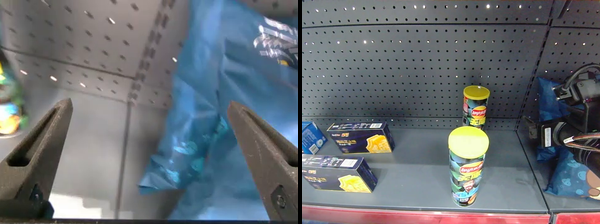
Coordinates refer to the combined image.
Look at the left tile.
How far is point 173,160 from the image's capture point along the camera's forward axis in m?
0.228

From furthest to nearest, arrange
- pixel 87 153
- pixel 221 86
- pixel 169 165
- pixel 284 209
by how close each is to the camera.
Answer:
pixel 87 153
pixel 169 165
pixel 221 86
pixel 284 209

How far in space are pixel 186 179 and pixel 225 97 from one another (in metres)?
0.103

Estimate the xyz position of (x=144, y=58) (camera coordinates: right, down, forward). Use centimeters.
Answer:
(-0.6, -6.7, 25.3)

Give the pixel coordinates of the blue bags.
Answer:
(249,93)

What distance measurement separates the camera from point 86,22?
0.735 feet

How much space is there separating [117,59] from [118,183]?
6.71 inches

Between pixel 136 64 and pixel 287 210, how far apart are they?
222 mm

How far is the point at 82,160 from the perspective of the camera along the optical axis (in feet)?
0.957

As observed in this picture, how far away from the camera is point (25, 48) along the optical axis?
260mm

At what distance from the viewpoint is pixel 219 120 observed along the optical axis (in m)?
0.188

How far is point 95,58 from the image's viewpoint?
26.2cm

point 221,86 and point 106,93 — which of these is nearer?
point 221,86

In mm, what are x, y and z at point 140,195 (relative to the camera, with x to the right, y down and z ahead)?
(-12, 117, 283)

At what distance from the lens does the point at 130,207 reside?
0.271 meters

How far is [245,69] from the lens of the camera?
17.0 centimetres

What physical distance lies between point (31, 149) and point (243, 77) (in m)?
0.159
